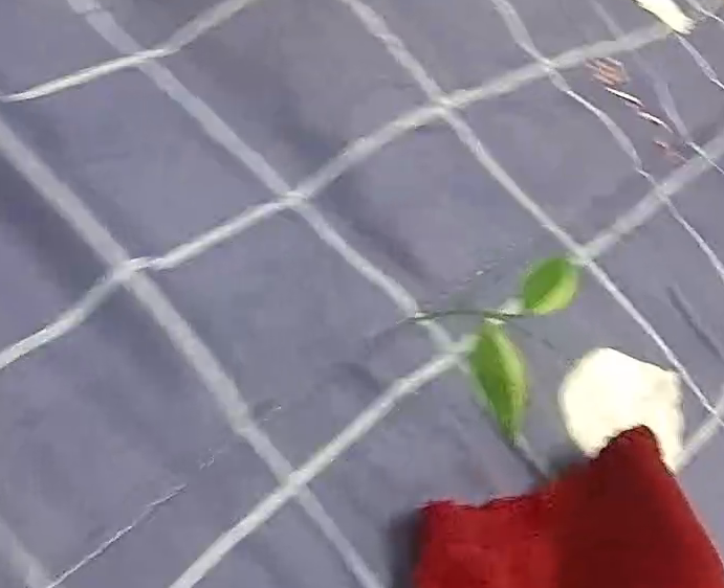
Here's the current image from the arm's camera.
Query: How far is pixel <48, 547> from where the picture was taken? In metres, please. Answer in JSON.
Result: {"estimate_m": 0.133}
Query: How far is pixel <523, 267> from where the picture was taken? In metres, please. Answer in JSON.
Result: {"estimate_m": 0.218}
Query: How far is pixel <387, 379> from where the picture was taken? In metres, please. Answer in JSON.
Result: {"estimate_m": 0.184}
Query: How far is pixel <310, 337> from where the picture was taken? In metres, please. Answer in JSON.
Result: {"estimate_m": 0.181}
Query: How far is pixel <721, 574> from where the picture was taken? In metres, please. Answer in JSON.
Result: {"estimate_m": 0.155}
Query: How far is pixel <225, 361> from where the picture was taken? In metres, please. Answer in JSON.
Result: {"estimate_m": 0.169}
